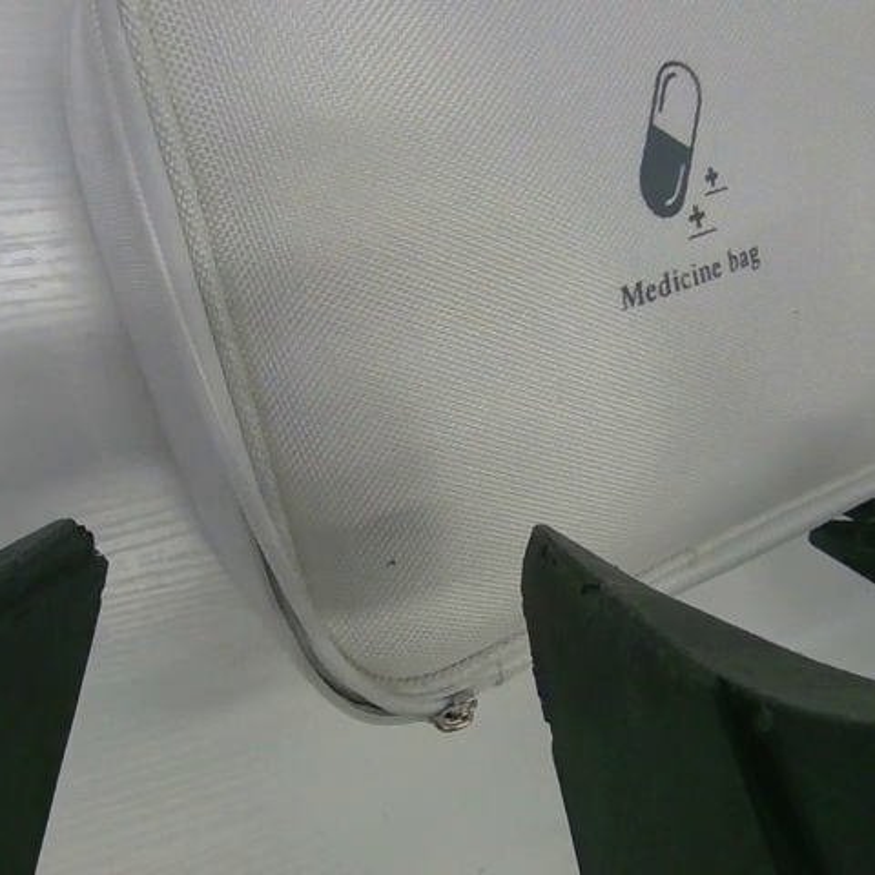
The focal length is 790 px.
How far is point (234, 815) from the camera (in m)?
0.286
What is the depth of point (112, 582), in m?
0.257
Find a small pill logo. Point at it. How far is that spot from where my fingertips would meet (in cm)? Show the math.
Where the fingertips would meet: at (306, 535), depth ≈ 14.9 cm
Small pill logo: at (677, 90), depth ≈ 19.8 cm
Ahead = object depth - fingertip depth = 19.8 - 14.9 = 4.9 cm
Right of the fingertips ≈ 9.2 cm
Down from the fingertips ≈ -10.7 cm
Straight-line distance = √(ahead² + right² + down²) = √(4.9² + 9.2² + (-10.7)²) = 14.9 cm
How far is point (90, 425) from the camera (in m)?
0.248
